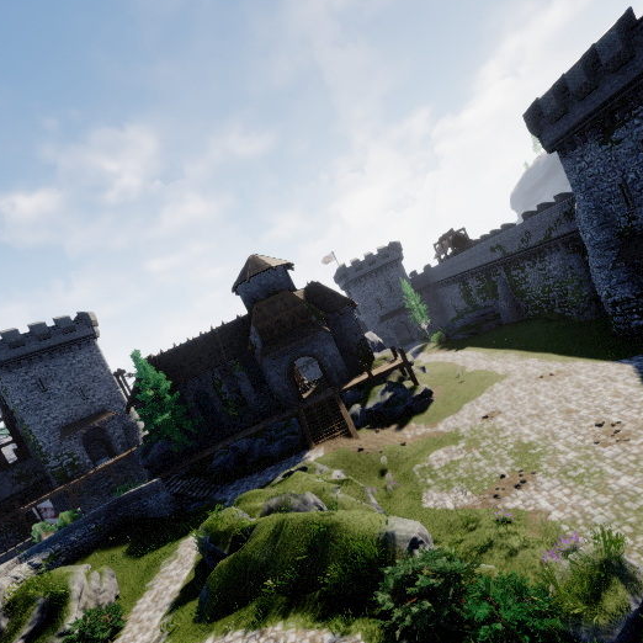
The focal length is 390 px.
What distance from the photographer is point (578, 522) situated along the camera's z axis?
12.0 meters

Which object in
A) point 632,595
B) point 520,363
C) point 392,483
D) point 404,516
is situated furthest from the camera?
point 520,363

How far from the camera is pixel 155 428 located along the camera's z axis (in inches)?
1382

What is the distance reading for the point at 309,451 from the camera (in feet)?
84.8

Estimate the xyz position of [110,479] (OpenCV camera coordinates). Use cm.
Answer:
(-2366, 1797, 4431)

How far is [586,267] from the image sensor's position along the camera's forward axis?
33445mm

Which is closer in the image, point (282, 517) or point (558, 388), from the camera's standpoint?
point (282, 517)

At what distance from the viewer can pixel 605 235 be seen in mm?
26009

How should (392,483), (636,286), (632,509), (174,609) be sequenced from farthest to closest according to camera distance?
1. (636,286)
2. (392,483)
3. (174,609)
4. (632,509)

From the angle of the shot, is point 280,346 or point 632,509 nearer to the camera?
point 632,509

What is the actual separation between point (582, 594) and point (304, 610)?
21.6ft

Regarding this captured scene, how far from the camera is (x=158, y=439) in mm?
32371

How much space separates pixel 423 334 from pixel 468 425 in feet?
139

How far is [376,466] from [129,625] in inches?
530

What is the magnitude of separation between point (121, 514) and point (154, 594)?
12566 millimetres

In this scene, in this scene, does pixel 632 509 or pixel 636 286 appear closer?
pixel 632 509

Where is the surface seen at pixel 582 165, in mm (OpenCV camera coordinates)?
(17301, -10211, 26090)

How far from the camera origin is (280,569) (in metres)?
11.4

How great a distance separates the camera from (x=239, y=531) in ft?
42.5

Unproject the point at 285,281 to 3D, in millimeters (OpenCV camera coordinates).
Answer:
(-3238, -3527, 36706)

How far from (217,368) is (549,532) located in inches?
1128

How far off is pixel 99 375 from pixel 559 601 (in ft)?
167

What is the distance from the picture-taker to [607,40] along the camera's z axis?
20.4 m
